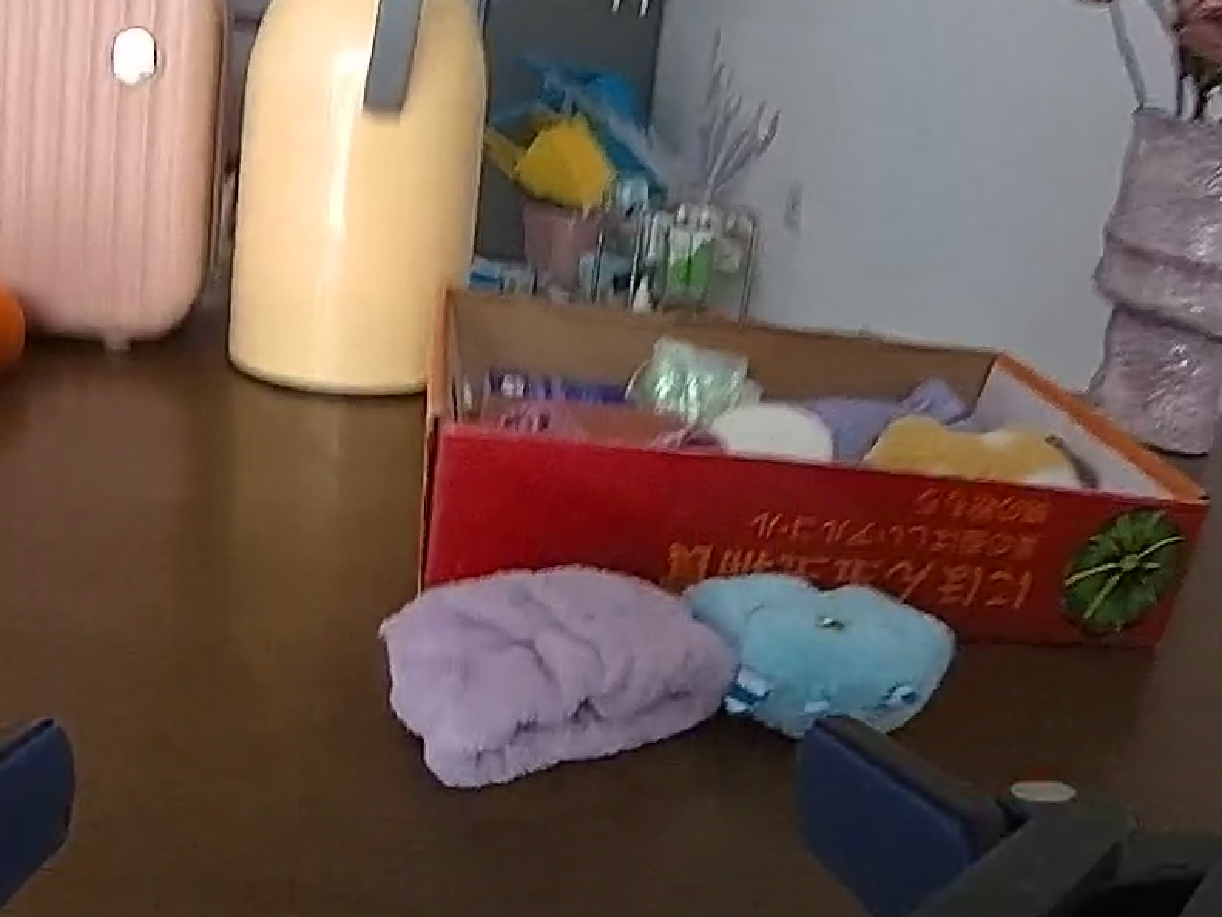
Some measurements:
object length the fluffy purple cloth @ x=519, y=673	9.7 centimetres
proximity winner the light blue plush toy vs the red cardboard box	The light blue plush toy
the fluffy purple cloth @ x=519, y=673 est. width	5.8 centimetres
Euclidean distance the fluffy purple cloth @ x=519, y=673 to the red cardboard box @ x=1006, y=562	22.4 centimetres
